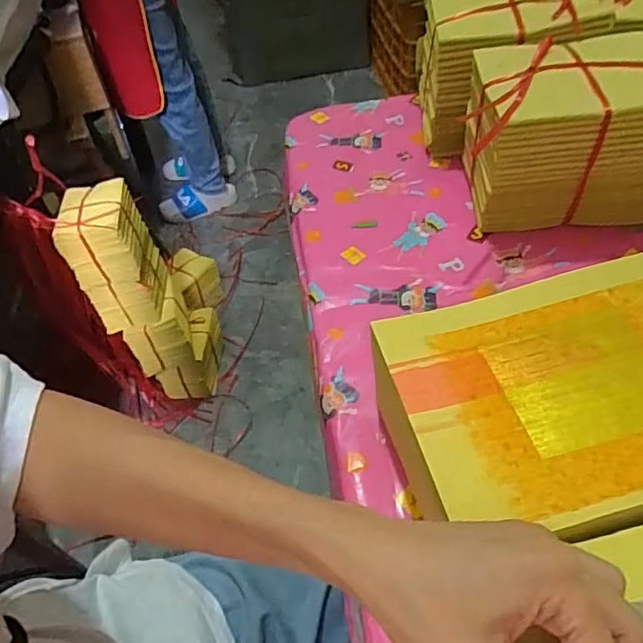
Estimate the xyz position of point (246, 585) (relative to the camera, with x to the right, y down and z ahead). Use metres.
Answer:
(-0.069, 0.244, 0.535)

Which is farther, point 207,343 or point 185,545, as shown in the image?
point 207,343

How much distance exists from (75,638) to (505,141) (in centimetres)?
50.3

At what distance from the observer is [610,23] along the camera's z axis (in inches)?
21.07

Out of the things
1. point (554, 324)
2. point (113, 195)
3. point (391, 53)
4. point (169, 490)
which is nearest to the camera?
point (169, 490)

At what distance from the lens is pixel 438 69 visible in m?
0.592

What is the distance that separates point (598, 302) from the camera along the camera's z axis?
0.395 metres

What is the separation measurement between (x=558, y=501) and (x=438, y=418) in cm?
7.8

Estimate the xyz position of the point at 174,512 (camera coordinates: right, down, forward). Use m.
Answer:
(-0.073, 0.094, 0.285)

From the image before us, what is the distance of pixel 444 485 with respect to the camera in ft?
1.045

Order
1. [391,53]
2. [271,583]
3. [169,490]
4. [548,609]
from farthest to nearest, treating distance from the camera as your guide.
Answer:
[391,53]
[271,583]
[169,490]
[548,609]

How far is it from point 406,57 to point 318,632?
65.94 inches

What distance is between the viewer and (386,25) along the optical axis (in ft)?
5.820

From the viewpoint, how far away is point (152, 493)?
286mm

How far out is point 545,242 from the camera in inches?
21.20

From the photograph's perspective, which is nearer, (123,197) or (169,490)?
(169,490)

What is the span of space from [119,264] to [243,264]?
56.8 centimetres

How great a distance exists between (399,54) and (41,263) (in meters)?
1.254

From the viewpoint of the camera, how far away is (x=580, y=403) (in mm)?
348

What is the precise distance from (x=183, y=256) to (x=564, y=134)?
1.149 m

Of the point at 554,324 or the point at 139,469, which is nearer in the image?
the point at 139,469

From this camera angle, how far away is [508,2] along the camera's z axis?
1.820ft

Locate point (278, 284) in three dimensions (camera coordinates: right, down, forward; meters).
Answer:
(-0.115, -0.098, 1.550)
